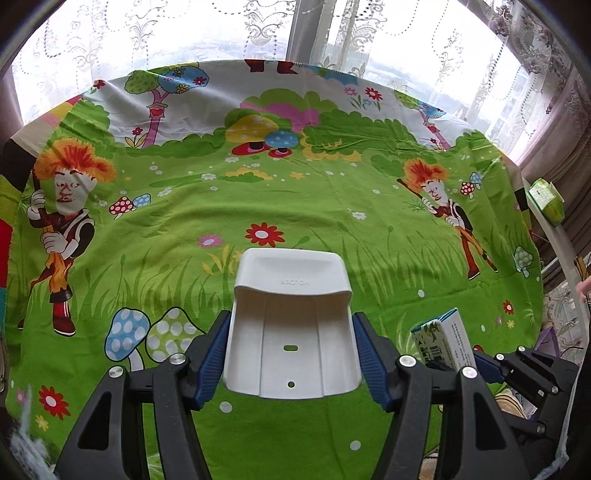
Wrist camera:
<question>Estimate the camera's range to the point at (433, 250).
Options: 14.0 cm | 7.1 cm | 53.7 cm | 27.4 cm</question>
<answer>27.4 cm</answer>
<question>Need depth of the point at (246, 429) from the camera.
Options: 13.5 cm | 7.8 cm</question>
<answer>13.5 cm</answer>
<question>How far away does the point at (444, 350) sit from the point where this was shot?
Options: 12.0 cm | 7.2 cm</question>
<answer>12.0 cm</answer>
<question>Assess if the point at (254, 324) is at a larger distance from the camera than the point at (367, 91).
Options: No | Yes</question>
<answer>No</answer>
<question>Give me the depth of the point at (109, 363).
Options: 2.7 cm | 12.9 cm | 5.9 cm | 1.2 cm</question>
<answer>12.9 cm</answer>
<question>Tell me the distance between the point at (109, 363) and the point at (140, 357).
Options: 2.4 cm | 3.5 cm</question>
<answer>3.5 cm</answer>
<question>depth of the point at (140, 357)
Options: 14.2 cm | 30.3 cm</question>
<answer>14.2 cm</answer>
